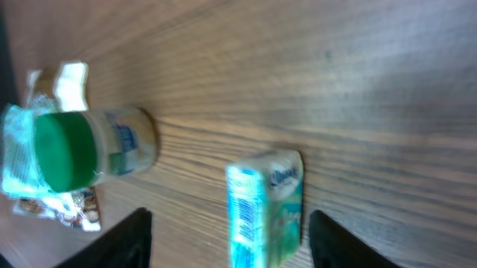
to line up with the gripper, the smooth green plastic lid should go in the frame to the right.
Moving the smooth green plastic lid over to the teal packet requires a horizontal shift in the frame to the right.
